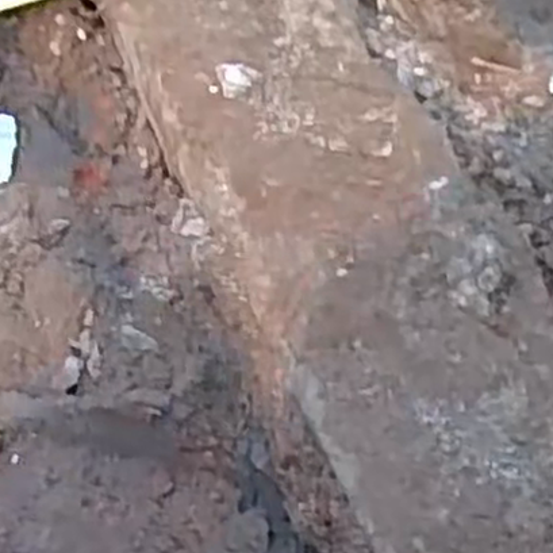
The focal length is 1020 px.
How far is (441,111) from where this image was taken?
67.9 centimetres

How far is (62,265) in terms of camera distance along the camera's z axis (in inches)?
27.01

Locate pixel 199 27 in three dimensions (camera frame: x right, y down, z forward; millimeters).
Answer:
(-50, -158, 663)

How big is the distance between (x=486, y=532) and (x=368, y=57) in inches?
12.66

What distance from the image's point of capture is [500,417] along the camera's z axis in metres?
0.520

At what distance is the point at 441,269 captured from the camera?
558 mm

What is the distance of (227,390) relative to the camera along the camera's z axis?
613 millimetres

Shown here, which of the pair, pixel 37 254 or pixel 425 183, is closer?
pixel 425 183

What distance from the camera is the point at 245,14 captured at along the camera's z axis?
67.7 centimetres

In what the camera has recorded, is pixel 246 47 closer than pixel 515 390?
No

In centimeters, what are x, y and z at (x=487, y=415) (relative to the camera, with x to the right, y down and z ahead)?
(10.6, 7.1, 52.0)

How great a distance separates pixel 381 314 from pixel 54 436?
22.7 cm

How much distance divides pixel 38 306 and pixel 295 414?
23.2 cm

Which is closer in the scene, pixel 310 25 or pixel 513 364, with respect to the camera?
pixel 513 364

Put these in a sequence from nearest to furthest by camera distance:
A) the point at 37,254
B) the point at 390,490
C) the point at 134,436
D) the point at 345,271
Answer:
the point at 390,490 → the point at 345,271 → the point at 134,436 → the point at 37,254

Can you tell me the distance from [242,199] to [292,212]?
0.032 m

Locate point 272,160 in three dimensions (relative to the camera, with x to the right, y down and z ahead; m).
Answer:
(-0.003, -0.068, 0.606)

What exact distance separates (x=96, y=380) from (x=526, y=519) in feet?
0.934

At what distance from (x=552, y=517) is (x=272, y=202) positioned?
22.7 centimetres

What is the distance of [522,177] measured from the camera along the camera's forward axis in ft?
2.094

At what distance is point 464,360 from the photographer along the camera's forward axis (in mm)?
533

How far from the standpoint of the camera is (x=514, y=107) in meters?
0.694

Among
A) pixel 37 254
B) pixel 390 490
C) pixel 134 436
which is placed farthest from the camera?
pixel 37 254
